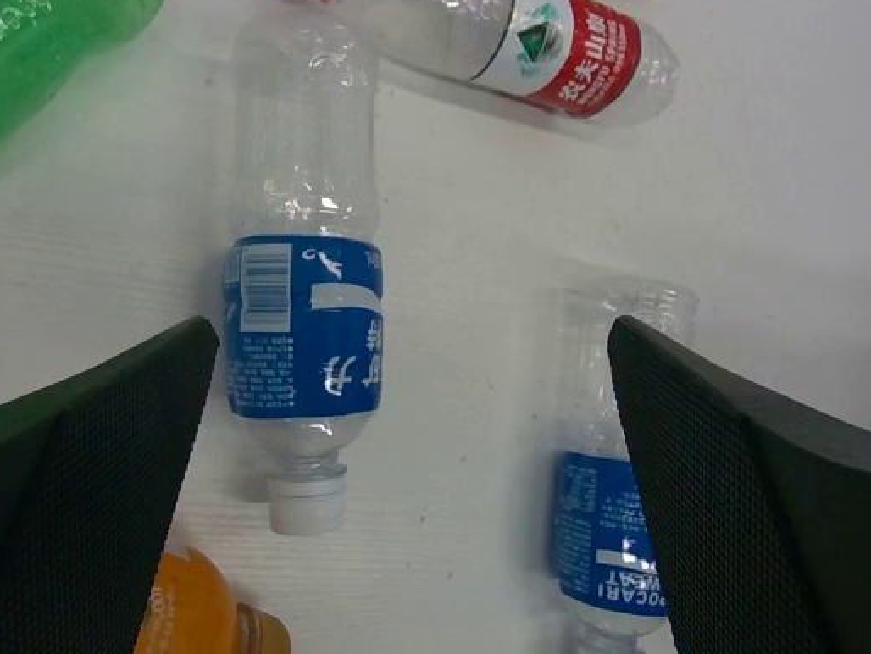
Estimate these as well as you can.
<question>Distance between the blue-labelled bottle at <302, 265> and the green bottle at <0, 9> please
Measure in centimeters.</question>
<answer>13 cm</answer>
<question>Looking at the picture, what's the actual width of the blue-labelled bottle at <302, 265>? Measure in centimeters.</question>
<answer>Probably around 6 cm.</answer>
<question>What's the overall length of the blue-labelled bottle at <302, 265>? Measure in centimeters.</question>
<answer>It comes to about 24 cm.</answer>
